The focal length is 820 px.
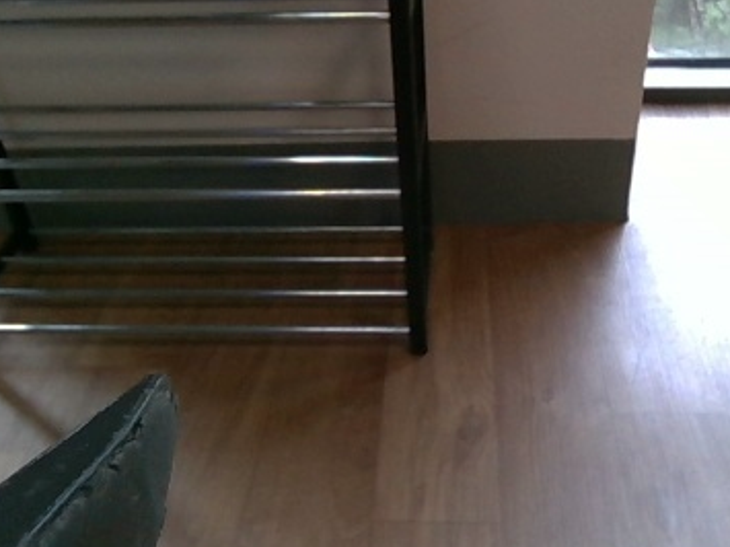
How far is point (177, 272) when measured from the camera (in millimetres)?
973

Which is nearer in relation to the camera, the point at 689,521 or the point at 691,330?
the point at 689,521

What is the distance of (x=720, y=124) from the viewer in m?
1.183

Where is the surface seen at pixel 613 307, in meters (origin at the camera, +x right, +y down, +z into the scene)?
(0.270, 0.037, 0.870)

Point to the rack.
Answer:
(144, 66)

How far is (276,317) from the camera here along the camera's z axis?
900mm

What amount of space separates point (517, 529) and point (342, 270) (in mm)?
382

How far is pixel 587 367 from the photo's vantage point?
0.805m

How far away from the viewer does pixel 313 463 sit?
0.743 meters

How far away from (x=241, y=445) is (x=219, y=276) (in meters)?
0.253

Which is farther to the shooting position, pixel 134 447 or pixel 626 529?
pixel 626 529

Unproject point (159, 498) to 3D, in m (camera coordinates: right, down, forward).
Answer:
(-0.023, 0.026, 0.098)

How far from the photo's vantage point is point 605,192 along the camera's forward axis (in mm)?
975

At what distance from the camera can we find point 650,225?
0.987 metres

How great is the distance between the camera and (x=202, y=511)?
2.351 feet

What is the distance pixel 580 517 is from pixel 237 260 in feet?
1.568

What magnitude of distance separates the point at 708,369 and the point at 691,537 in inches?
7.76

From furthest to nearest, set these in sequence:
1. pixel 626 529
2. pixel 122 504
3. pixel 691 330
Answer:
pixel 691 330
pixel 626 529
pixel 122 504
